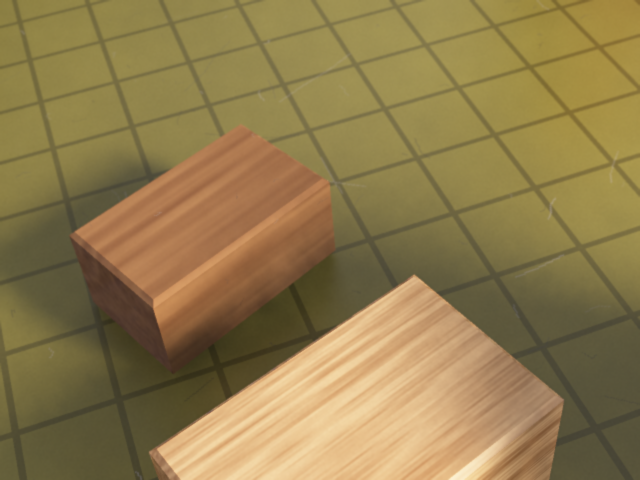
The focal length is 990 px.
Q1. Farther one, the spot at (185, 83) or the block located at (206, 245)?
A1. the spot at (185, 83)

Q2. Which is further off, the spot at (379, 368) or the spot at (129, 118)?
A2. the spot at (129, 118)

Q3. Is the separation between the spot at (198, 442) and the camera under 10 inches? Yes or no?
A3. yes

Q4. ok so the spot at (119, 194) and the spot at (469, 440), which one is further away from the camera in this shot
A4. the spot at (119, 194)

